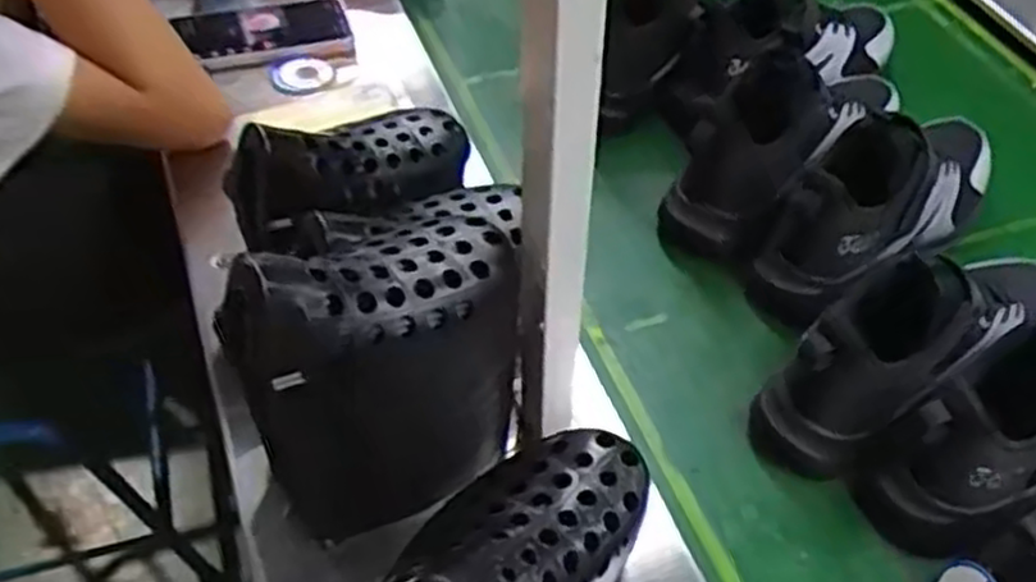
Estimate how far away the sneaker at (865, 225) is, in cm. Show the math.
Opposite edges: (745, 291), (989, 142)
Physical size parallel to the image plane: about 21.4 cm
Apparent size = sqrt((989 - 745)^2 + (291 - 142)^2) = 286 px
Focal length: about 920 px
Distance = focal length * physical size / apparent size = 920 * 21.4 / 286 = 68.8 cm
